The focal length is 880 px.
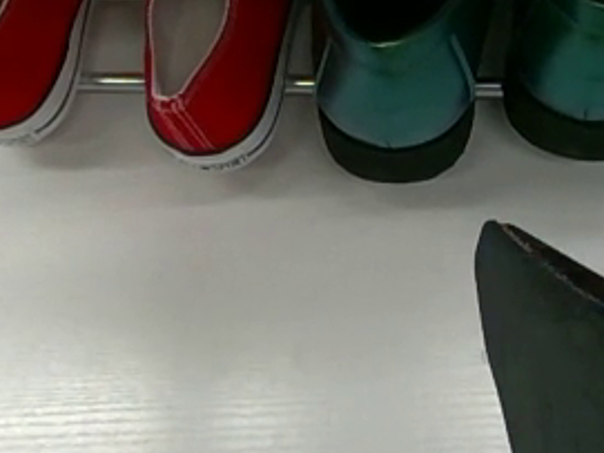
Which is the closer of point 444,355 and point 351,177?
point 444,355

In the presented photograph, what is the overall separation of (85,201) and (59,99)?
63 mm

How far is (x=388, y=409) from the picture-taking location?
422 millimetres

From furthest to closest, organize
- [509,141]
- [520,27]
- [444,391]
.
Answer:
1. [509,141]
2. [444,391]
3. [520,27]

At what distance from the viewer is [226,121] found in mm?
391

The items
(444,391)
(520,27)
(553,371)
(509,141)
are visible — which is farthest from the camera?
(509,141)

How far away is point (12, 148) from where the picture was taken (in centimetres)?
49.3

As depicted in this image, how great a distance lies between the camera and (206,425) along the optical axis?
0.433 m

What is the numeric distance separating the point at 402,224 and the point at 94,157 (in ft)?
0.567

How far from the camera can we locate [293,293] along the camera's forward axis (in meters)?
0.445

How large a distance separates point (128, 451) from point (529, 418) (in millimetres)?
337

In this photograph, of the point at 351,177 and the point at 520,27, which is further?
the point at 351,177

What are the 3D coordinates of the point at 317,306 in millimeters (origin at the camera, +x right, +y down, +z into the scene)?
(7, 39, 441)

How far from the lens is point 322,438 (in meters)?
0.422

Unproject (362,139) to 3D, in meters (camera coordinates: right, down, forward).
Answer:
(0.026, -0.038, 0.384)

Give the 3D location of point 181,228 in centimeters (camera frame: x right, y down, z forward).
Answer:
(-6.4, 0.1, 46.4)

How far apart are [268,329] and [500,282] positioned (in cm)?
30.7

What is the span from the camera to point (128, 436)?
436 mm

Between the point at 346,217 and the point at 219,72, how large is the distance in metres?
0.110

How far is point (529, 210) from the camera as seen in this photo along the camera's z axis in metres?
0.438

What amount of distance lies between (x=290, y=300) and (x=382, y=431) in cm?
7.6

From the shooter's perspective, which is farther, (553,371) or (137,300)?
(137,300)

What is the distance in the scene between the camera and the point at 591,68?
0.348m
